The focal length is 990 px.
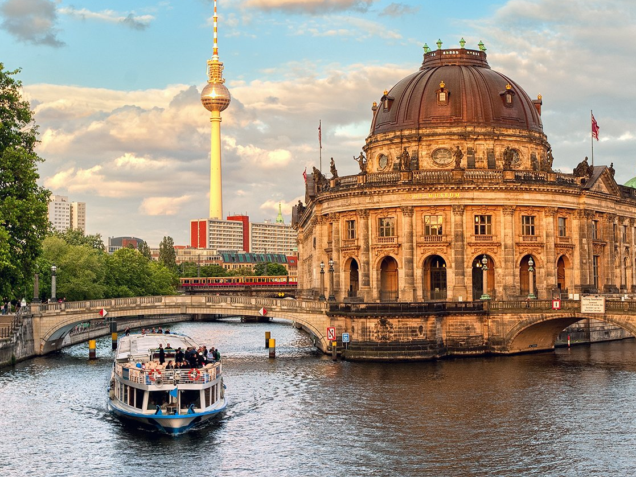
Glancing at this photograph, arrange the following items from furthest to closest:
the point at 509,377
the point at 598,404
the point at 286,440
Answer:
1. the point at 509,377
2. the point at 598,404
3. the point at 286,440

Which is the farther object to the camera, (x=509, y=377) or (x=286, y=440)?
(x=509, y=377)

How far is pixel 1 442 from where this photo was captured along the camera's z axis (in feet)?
169

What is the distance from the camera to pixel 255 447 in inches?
1997

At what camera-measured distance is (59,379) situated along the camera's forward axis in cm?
7647

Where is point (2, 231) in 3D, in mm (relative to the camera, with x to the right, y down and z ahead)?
(-22146, -475, 70875)

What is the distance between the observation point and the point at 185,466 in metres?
46.9

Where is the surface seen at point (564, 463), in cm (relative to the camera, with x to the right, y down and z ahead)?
(1146, 1047, 4588)

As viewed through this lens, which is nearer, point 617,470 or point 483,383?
point 617,470

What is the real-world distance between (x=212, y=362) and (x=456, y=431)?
53.5 feet

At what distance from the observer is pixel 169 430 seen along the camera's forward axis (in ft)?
181

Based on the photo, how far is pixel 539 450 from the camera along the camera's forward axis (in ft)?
160

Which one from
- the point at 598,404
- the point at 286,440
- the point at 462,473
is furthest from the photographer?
the point at 598,404

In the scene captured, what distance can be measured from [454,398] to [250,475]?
2301 cm

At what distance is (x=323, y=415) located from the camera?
59104mm

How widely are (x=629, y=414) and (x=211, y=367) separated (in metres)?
24.7

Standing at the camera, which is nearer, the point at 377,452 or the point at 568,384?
the point at 377,452

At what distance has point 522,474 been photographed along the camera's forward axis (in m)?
44.0

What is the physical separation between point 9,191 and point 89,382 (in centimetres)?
1672

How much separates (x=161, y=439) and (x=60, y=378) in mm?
25928

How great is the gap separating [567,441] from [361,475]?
1250cm

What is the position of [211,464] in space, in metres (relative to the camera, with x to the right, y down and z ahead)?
(-5.00, 10.66, 47.31)

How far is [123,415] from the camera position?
191 feet
